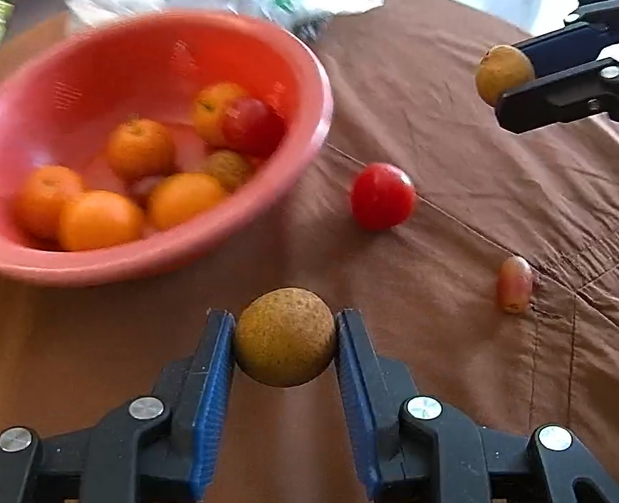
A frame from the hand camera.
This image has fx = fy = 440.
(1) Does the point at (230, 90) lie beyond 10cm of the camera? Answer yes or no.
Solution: yes
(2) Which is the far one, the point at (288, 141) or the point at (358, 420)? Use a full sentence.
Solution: In terms of distance to the camera, between the point at (288, 141) and the point at (358, 420) the larger belongs to the point at (288, 141).
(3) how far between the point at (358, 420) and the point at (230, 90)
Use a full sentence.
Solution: The distance separating the point at (358, 420) and the point at (230, 90) is roughly 19.2cm.
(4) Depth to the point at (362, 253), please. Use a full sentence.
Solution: The camera sees the point at (362, 253) at a depth of 20.4cm.
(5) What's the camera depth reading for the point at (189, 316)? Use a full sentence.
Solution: Along the camera's viewing axis, the point at (189, 316) is 18.4cm out.
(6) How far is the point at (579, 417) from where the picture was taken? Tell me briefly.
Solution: The scene depth at the point at (579, 417) is 15.5cm.
